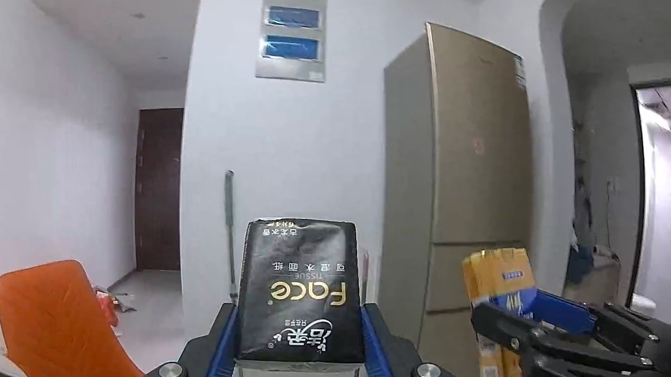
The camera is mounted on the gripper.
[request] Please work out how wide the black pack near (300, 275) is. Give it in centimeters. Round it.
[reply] 4 centimeters
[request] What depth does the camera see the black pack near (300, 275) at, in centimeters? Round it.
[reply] 12 centimeters
